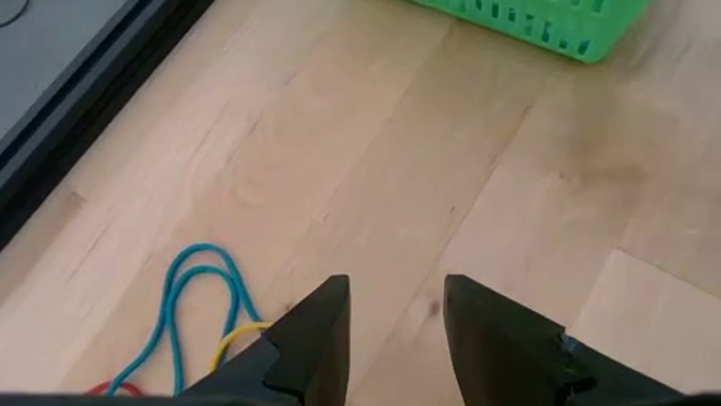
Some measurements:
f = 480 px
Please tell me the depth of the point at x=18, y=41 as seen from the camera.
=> 155.8 centimetres
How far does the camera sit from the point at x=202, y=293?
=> 17.6 centimetres
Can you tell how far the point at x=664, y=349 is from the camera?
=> 14.2 centimetres
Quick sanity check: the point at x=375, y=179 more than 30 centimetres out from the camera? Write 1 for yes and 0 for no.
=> 0
